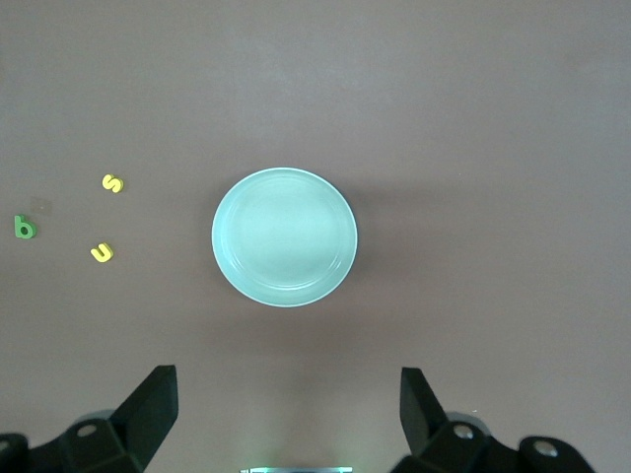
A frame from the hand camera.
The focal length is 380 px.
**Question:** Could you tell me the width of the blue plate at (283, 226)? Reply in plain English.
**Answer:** Width-wise, the blue plate at (283, 226) comes in at 197 mm.

